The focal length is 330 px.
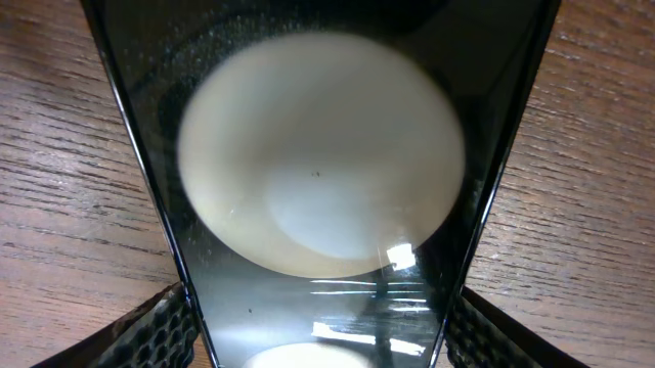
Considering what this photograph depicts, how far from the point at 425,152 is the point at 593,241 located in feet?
0.186

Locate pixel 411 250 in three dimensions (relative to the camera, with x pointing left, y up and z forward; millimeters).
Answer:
(-20, -16, 80)

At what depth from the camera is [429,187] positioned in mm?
72

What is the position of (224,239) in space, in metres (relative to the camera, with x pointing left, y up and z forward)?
(0.024, -0.013, 0.078)

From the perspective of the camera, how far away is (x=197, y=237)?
7.8cm

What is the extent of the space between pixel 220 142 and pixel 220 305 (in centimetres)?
4.8

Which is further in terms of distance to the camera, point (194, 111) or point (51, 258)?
point (51, 258)

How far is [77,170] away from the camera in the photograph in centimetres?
7.6

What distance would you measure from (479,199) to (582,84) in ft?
0.098

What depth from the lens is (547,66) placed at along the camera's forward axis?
0.203 ft

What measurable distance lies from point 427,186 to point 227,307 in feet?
0.202

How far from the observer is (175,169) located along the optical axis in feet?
0.229

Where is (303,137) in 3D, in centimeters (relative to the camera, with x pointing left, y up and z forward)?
(0.5, 0.9, 6.5)

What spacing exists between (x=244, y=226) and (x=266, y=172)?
15mm

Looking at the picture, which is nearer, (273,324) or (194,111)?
(194,111)

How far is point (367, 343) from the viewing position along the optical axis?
3.81 inches

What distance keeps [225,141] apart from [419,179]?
0.040 m

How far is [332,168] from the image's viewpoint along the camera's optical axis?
68 mm

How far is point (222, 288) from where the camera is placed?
0.087m

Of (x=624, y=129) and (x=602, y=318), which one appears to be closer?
(x=624, y=129)

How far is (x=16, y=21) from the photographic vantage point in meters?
0.059
